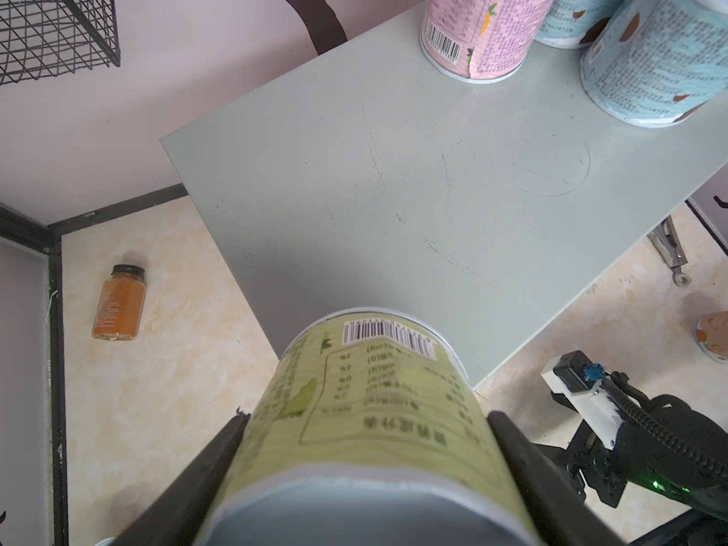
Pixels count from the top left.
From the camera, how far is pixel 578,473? 35.1 cm
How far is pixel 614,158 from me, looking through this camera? 18.1 cm
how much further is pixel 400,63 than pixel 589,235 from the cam 3.7 cm
